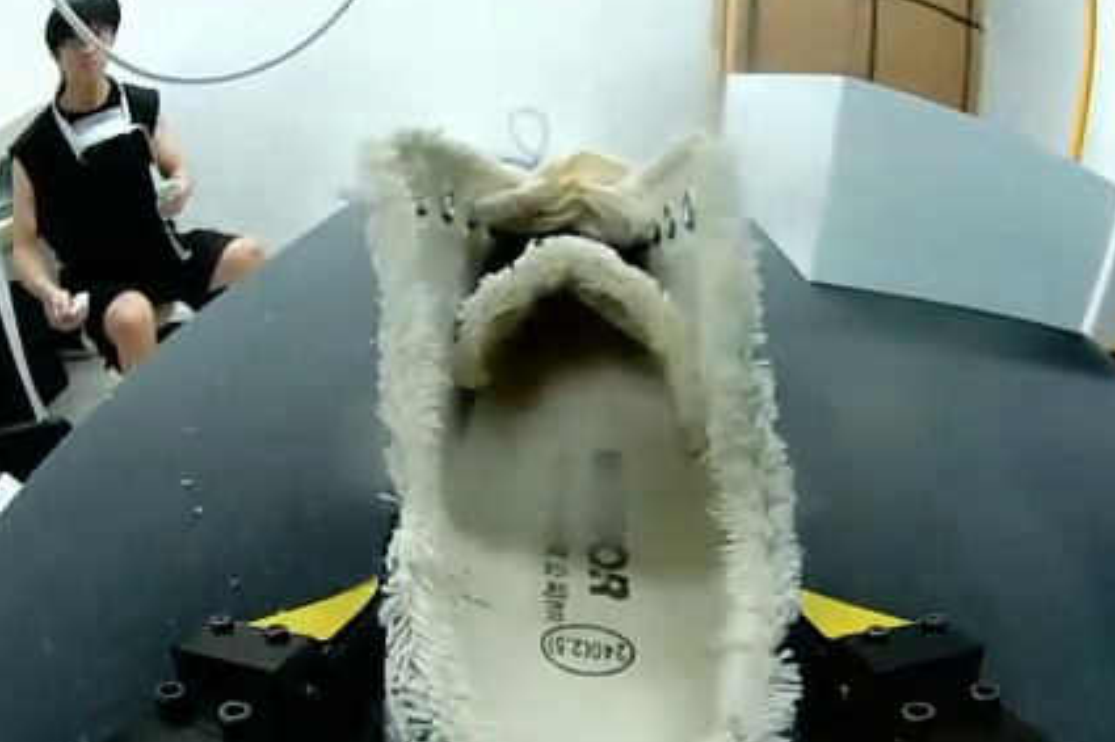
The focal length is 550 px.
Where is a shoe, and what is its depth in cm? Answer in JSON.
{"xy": [594, 562], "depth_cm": 11.3}
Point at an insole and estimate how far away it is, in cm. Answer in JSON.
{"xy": [575, 486], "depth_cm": 13.1}
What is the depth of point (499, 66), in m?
1.308
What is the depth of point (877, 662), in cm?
6.6
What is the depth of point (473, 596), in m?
0.101
